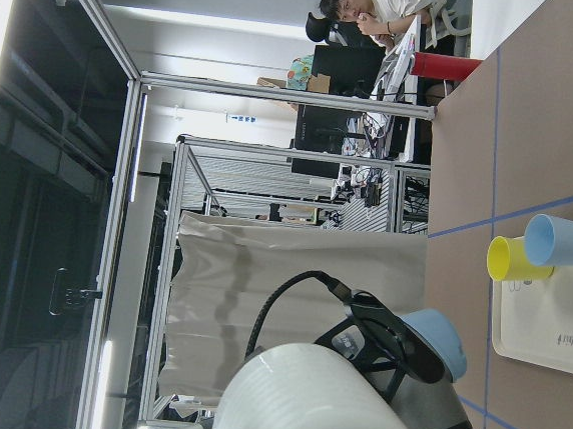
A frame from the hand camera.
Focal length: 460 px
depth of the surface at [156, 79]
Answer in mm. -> Close to 1385 mm.
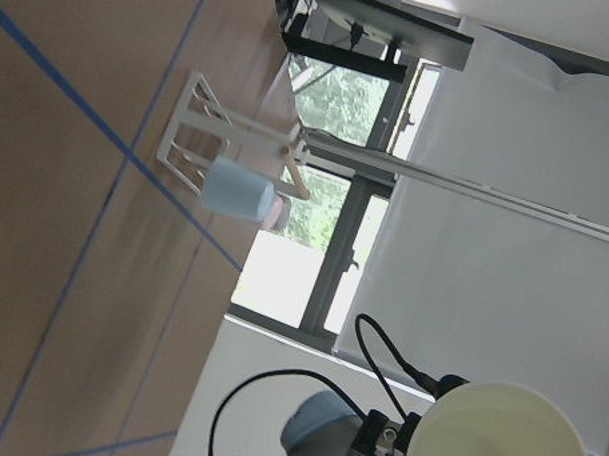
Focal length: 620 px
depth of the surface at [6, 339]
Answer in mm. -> Close to 566 mm.
